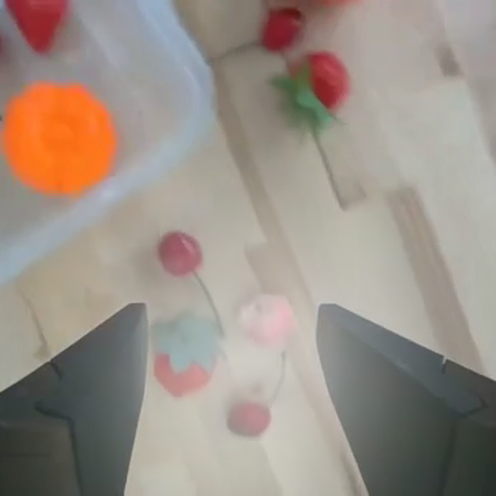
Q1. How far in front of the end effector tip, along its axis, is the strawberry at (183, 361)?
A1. Looks like 86 mm.

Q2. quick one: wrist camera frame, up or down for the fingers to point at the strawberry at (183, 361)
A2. Nudge it down.

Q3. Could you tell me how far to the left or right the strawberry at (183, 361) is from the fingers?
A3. About 19 mm left, I think.

